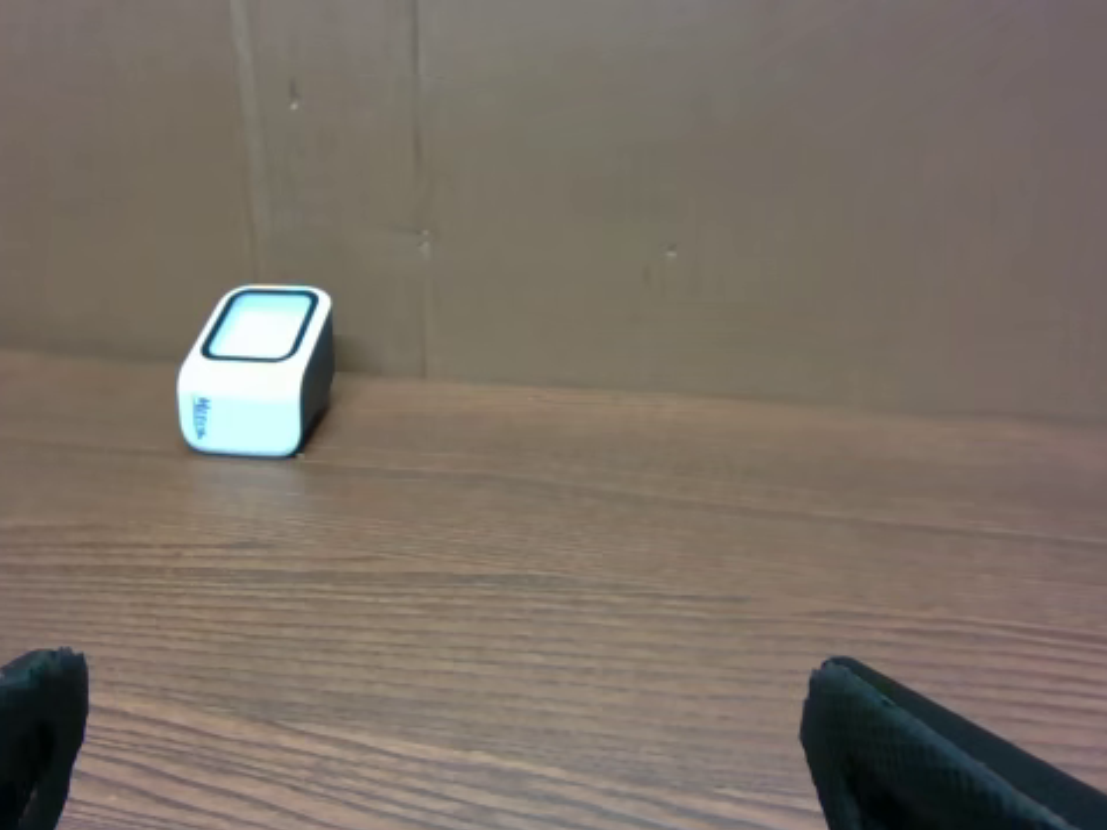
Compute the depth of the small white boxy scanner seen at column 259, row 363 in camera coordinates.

The camera is 0.520 meters from the small white boxy scanner seen at column 259, row 363.

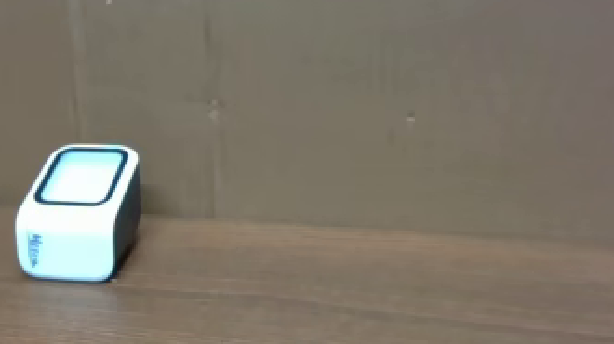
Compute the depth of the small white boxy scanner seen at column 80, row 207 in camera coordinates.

The camera is 0.520 meters from the small white boxy scanner seen at column 80, row 207.

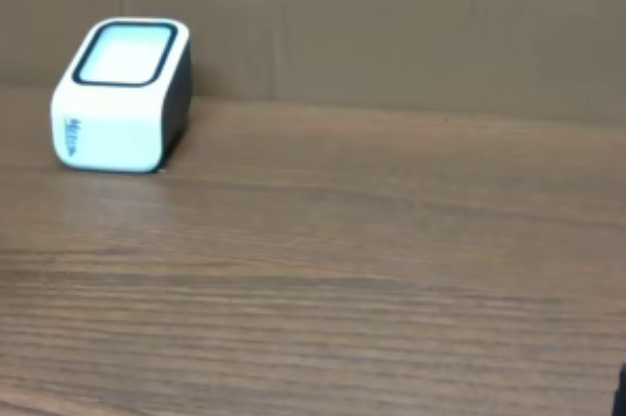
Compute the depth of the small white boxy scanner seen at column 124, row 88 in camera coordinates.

The camera is 0.520 meters from the small white boxy scanner seen at column 124, row 88.

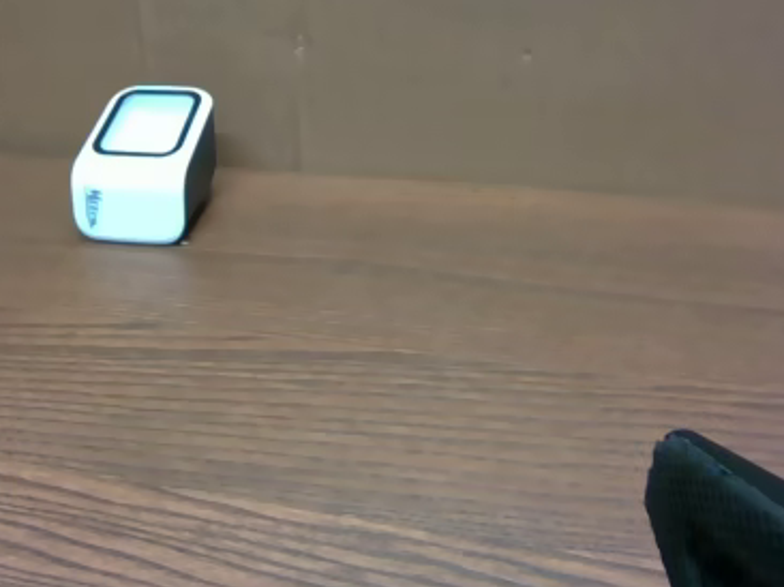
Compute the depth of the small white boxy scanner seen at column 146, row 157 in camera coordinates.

The camera is 0.521 meters from the small white boxy scanner seen at column 146, row 157.

